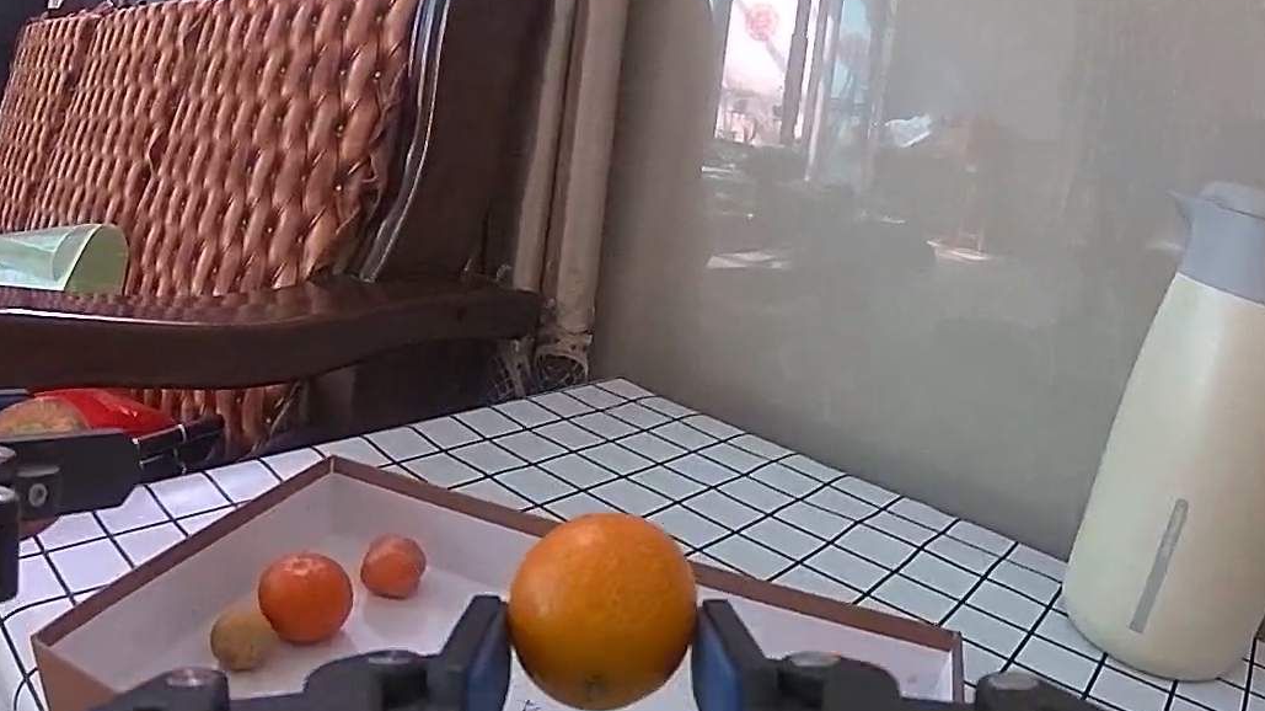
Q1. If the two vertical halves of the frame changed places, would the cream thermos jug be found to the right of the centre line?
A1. No

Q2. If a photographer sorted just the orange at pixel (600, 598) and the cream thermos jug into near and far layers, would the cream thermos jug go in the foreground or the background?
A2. The background

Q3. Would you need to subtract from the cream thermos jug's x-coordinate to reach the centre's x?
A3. Yes

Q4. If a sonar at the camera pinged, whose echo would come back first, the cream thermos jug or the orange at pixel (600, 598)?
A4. The orange

